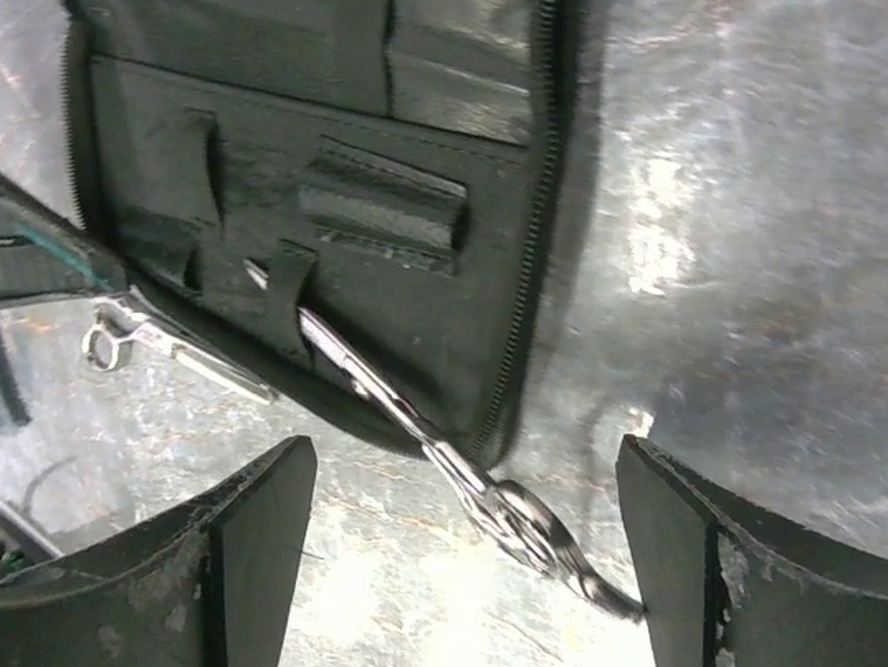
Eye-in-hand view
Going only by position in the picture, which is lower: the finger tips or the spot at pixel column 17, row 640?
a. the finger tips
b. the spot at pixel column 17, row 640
b
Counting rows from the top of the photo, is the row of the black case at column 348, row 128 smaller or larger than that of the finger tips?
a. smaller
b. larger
a
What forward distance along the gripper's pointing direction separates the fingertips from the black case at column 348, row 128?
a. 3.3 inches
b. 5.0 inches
a
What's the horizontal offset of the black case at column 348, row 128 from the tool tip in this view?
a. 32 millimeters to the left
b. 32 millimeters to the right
a
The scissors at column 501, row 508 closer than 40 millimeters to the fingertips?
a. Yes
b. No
a
